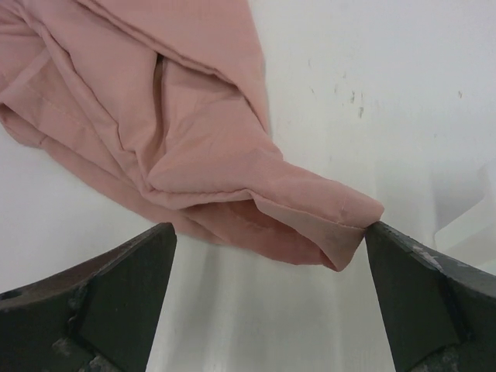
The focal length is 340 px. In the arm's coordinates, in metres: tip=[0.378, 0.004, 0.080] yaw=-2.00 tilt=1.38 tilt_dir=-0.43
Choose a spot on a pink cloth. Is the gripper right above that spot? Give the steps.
Pink cloth: at (149, 122)
Where the gripper would land: (270, 269)
Gap right in the picture ≈ -0.079 m
Gap up in the picture ≈ 0.089 m
Picture right, in the arm's axes = (cos(yaw), sin(yaw)) = (cos(-2.00), sin(-2.00)) = (-0.416, -0.909)
Picture up, in the arm's axes = (-sin(yaw), cos(yaw)) = (0.909, -0.416)
Move = gap right × picture right + gap up × picture up = -0.079 × (-0.416, -0.909) + 0.089 × (0.909, -0.416) = (0.114, 0.035) m
Goal = tip + move = (0.378, 0.004) + (0.114, 0.035) = (0.492, 0.039) m
Length of the move = √(0.114² + 0.035²) = 0.119 m
Lined up (within 0.02 m)? 0.119 ≥ 0.02, so no
